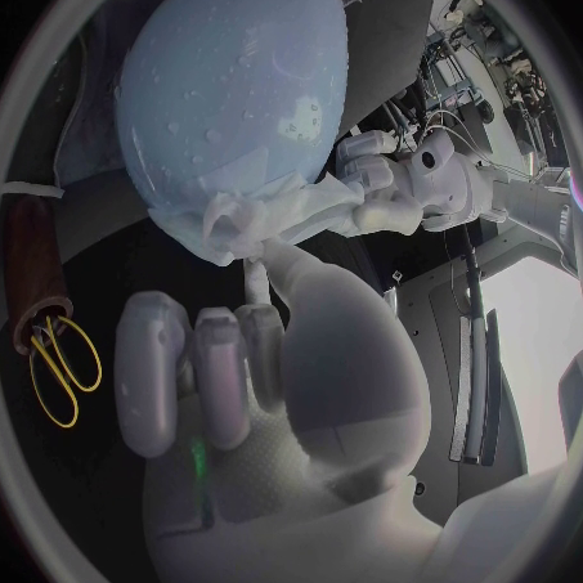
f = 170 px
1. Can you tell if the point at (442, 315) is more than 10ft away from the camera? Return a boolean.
False
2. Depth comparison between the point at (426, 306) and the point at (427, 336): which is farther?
The point at (426, 306) is the farther one.
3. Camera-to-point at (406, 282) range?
I'd estimate 8.8ft.
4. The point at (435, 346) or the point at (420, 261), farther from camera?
My answer is the point at (420, 261).
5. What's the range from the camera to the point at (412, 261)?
Close to 8.2ft.
